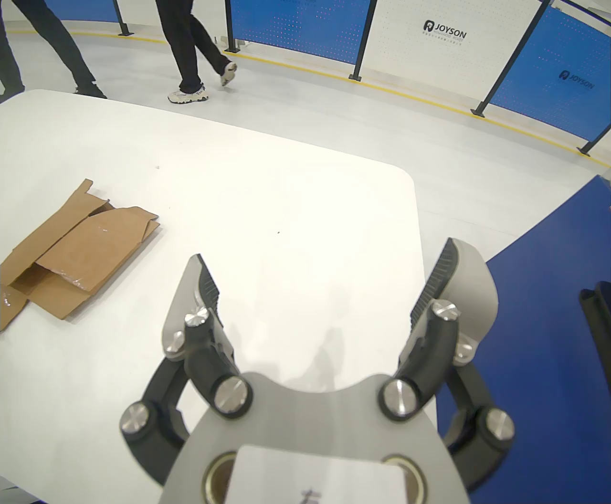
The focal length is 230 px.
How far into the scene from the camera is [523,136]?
251.4cm

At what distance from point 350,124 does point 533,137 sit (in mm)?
2257

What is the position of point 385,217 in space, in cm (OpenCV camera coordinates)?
(12.5, -4.2, 41.0)

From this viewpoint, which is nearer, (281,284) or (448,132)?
(281,284)

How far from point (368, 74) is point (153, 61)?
235.6 centimetres

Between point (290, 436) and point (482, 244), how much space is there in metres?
1.73

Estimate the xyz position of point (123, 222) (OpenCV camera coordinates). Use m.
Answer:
(-0.257, -0.025, 0.286)

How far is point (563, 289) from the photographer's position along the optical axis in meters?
0.24

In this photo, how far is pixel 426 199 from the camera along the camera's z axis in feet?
5.18

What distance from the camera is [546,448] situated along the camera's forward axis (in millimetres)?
183

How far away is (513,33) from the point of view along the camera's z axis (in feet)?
6.40

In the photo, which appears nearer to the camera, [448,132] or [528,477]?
[528,477]

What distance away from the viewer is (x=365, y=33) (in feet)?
7.38

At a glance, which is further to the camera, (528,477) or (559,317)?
(559,317)

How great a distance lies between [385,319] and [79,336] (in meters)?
0.36

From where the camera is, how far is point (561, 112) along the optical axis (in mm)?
2299

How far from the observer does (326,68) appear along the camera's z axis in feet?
8.55

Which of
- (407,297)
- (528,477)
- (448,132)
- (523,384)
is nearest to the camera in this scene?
(528,477)

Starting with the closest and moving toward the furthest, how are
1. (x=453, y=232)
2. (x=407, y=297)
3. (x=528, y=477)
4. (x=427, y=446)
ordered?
(x=427, y=446), (x=528, y=477), (x=407, y=297), (x=453, y=232)

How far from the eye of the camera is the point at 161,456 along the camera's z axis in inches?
2.13

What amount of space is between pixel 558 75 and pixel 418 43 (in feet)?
4.63

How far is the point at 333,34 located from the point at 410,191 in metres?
2.77

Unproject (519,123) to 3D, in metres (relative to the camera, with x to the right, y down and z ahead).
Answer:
(2.286, -1.339, 2.513)
